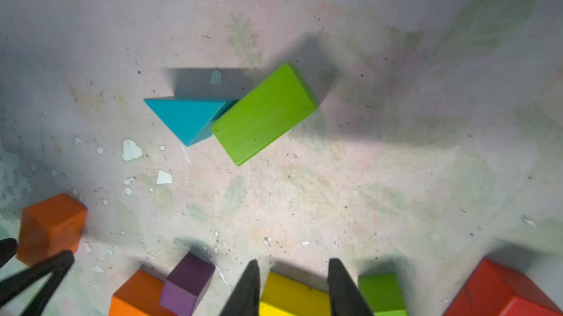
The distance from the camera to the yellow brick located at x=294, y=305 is 0.17 m.
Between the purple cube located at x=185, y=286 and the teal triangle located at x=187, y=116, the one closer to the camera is the teal triangle.
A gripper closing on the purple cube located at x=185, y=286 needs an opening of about 0.03 m.
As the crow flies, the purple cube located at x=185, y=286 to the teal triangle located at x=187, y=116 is 0.13 m.
